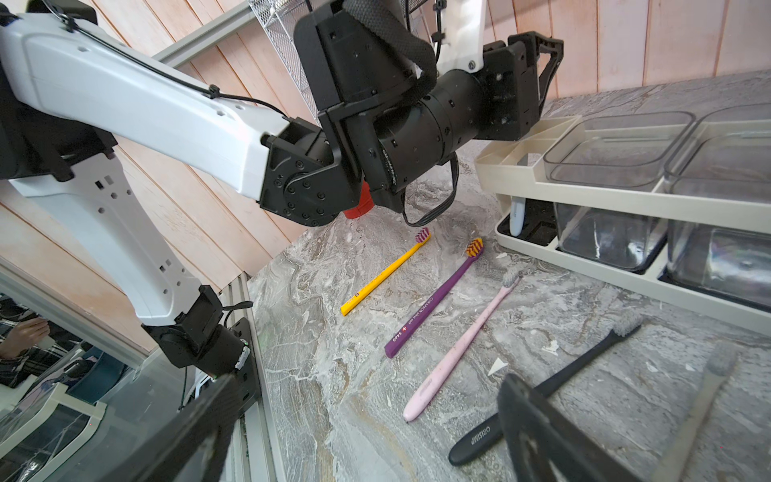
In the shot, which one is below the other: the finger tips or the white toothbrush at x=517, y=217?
In the shot, the finger tips are below the white toothbrush at x=517, y=217.
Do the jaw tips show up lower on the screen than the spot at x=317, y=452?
No.
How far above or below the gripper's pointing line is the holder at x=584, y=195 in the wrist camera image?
Approximately 19mm up.
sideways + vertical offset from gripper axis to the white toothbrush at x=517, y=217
Shift 172mm right and 34mm down.
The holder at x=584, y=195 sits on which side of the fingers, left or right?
Right, judging by the image.
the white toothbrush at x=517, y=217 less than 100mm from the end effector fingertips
no
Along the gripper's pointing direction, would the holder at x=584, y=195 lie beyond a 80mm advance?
yes
